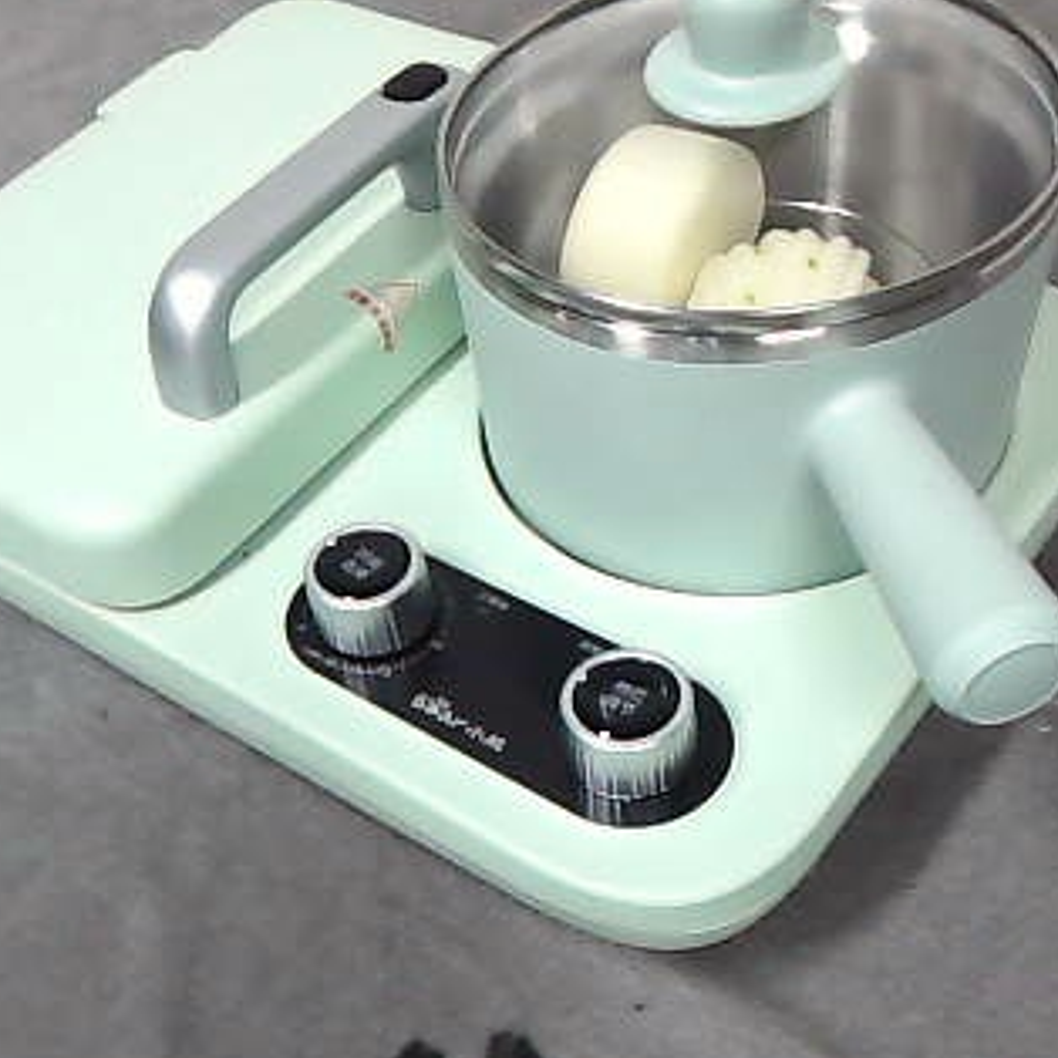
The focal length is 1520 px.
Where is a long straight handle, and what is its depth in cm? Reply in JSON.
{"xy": [988, 631], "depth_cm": 30.9}
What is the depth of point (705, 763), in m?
0.375
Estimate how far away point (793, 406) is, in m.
0.353
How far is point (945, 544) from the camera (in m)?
0.326
